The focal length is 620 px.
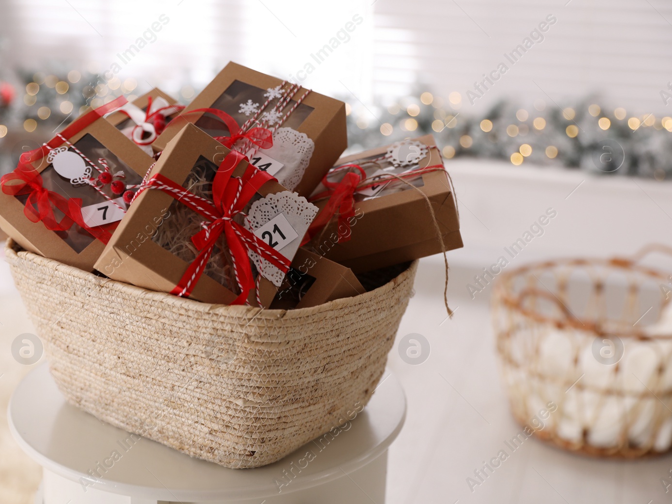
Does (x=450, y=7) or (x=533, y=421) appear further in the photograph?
(x=450, y=7)

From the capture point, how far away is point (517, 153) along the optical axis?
2.82 metres

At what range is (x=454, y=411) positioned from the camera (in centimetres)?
193

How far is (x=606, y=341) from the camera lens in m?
1.77

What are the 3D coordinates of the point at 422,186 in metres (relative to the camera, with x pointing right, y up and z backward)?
(0.12, 0.09, -0.83)

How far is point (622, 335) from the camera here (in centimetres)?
159

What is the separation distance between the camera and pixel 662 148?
259 cm

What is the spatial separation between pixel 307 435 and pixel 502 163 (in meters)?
2.31

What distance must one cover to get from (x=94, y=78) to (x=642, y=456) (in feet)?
9.61

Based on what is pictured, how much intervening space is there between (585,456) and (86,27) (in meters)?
3.14

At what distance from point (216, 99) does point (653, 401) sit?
1.38 m

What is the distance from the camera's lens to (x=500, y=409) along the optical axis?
6.39 feet

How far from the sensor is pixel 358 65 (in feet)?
9.90

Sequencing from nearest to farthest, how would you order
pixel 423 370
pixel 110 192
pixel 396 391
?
pixel 110 192, pixel 396 391, pixel 423 370

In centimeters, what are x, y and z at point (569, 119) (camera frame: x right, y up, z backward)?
(104, 59, -277)

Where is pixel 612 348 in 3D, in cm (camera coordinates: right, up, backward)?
(79, -28, -179)

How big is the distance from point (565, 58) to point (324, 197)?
2.36 meters

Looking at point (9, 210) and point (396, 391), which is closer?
point (9, 210)

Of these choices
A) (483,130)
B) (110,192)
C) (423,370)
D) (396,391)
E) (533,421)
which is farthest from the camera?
(483,130)

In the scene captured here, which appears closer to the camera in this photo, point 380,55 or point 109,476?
point 109,476

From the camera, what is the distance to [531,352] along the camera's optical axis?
68.4 inches

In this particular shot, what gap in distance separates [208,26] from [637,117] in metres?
2.13

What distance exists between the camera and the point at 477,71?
2.94 m
